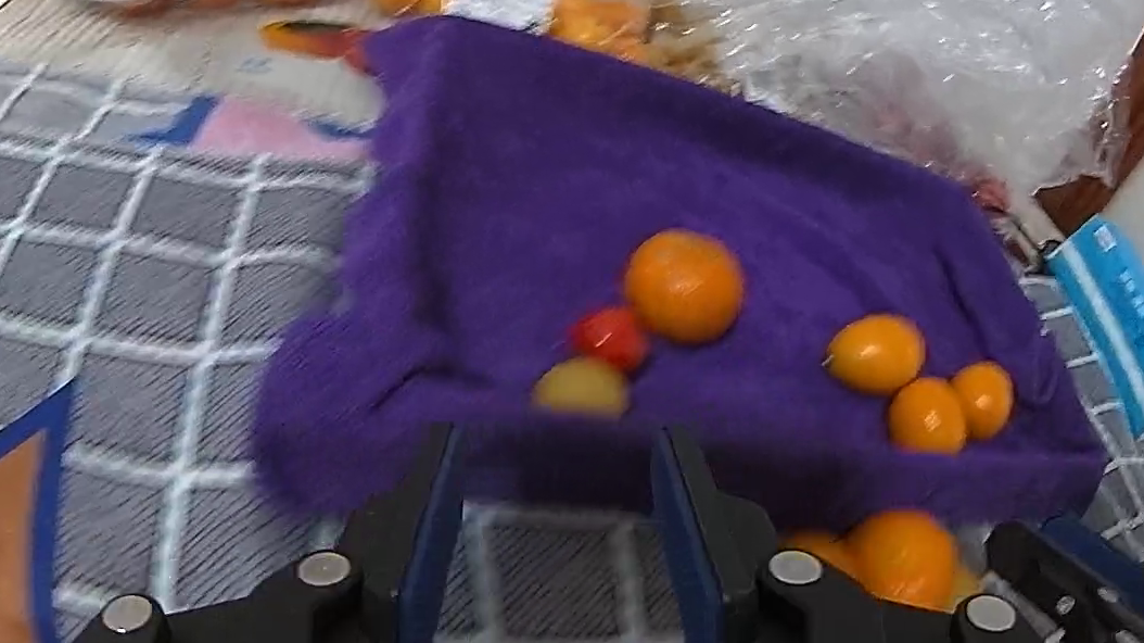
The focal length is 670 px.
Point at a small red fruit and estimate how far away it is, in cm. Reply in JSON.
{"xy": [608, 333], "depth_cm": 20.1}
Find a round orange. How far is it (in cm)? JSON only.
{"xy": [686, 279], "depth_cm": 22.0}
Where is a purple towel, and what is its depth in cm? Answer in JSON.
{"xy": [529, 162], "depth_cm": 27.6}
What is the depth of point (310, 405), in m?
0.14
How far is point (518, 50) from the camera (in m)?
0.29
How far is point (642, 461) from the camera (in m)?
0.17
